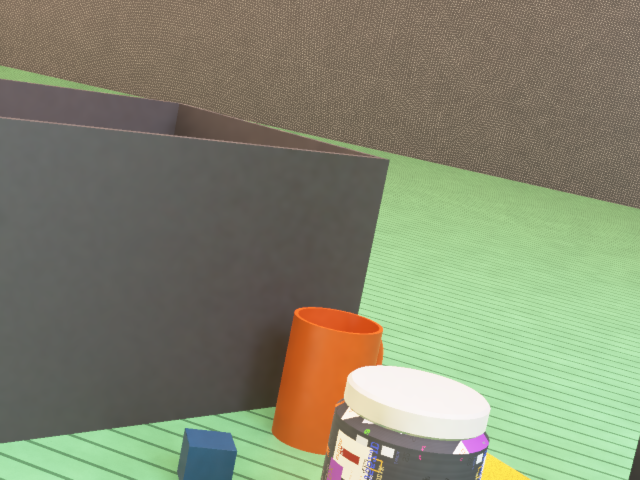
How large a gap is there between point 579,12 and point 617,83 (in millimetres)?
284

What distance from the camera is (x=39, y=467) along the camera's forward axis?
2.299 feet

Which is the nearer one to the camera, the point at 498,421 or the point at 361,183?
the point at 361,183

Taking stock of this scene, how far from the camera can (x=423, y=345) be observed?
122.2 centimetres

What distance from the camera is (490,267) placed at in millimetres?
1860

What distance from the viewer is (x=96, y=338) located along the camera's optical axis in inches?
29.94

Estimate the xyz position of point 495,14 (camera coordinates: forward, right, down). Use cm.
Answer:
(387.1, 63.3, -81.4)

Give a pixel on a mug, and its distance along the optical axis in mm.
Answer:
[321, 372], 811 mm

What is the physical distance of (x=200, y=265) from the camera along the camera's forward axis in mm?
812

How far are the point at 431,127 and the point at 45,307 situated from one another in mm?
3358

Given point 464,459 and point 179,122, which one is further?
point 179,122

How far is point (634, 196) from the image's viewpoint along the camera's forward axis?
3.744m

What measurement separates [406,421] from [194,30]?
391.7cm

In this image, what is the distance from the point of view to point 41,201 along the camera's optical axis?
0.701 metres

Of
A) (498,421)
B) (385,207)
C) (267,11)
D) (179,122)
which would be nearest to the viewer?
(498,421)

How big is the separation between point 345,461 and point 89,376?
0.841ft

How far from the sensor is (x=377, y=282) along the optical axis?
1533 millimetres

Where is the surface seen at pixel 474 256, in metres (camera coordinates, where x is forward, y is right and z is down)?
(1.947, 0.280, 0.030)
